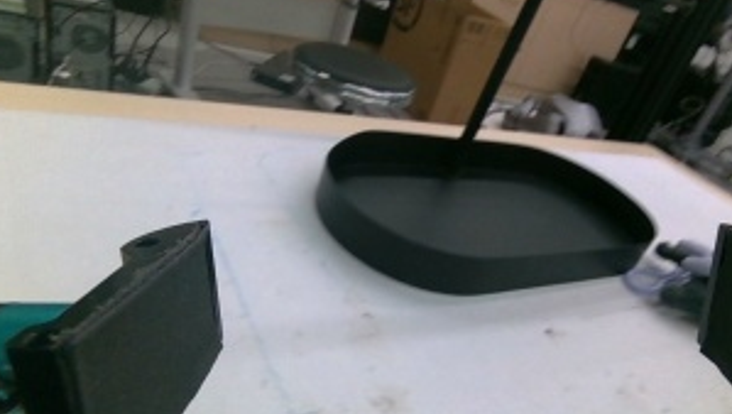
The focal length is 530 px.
Query: please estimate depth for the spot at (481,69)
Use inches.
Result: 93.0
Query: what's the real distance the spot at (481,69) to the spot at (647,319)
Use inches.
Result: 84.3
Query: Please report the distance between the lens and the spot at (647,319). Use inches.
Result: 14.2
Query: From where the camera stands, is the spot at (361,231) or the spot at (490,410) closer?
Result: spot at (490,410)
